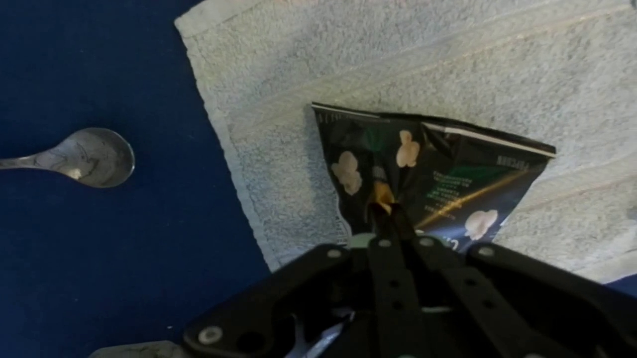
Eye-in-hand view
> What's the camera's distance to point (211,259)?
About 22.0 centimetres from the camera.
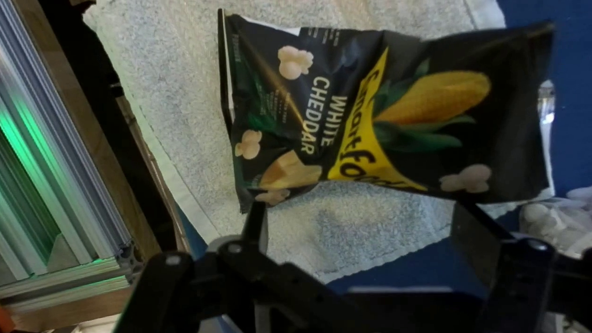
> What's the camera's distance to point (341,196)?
About 22.8 centimetres from the camera.
